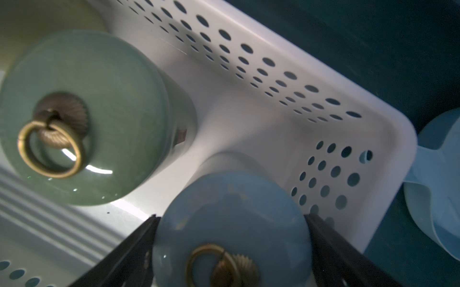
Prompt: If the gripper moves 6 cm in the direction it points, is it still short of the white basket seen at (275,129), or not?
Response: Yes

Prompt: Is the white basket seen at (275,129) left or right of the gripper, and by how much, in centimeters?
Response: Right by 4 cm

